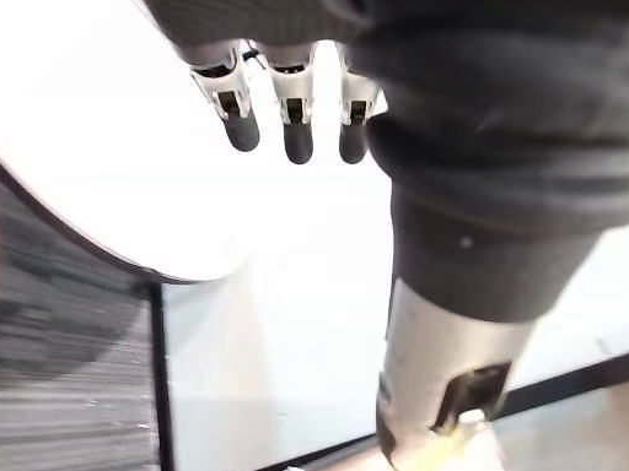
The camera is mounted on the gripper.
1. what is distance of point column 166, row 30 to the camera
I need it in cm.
8.4 cm
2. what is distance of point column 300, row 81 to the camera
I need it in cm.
15.1 cm
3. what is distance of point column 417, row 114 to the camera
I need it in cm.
6.0 cm
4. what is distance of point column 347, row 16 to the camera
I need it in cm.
6.2 cm
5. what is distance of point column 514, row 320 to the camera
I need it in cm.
7.3 cm
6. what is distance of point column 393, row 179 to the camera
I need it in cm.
6.8 cm
